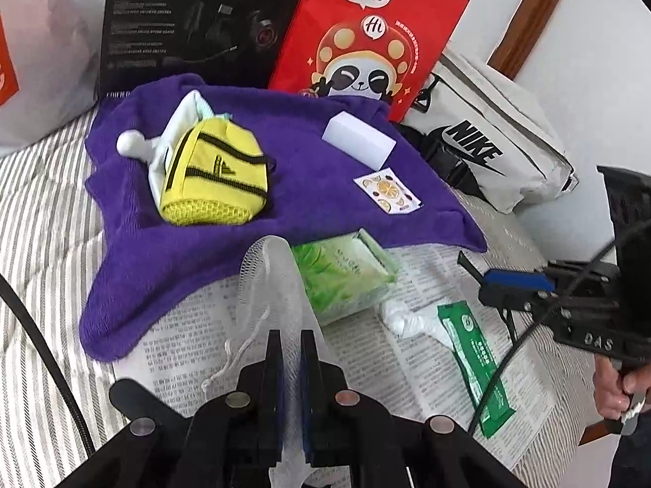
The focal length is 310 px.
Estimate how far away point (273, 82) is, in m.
0.33
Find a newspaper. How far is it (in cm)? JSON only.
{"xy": [413, 375], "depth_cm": 20.1}
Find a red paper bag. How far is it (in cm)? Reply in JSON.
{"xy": [374, 23], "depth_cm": 28.4}
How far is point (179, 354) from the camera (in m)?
0.16
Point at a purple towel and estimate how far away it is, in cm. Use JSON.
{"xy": [157, 262], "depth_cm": 15.6}
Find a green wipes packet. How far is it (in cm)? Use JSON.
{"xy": [347, 273], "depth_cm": 19.7}
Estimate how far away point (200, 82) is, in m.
0.29
